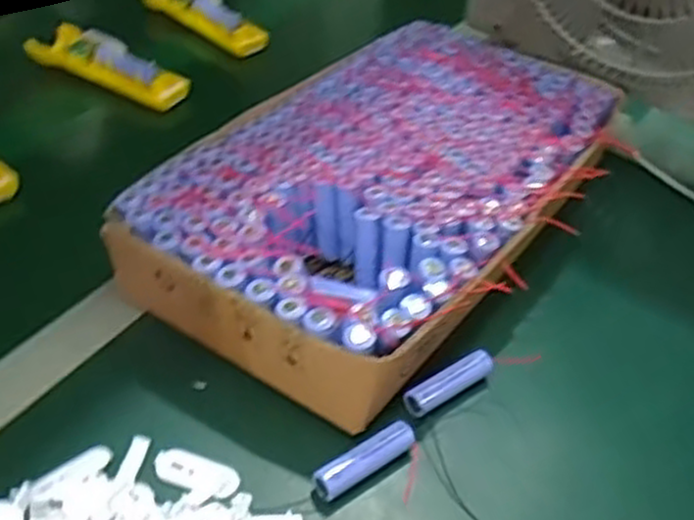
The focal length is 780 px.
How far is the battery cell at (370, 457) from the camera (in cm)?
46.0
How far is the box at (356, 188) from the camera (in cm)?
61.4
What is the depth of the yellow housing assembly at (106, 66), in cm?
76.4
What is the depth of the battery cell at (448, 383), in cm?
51.4
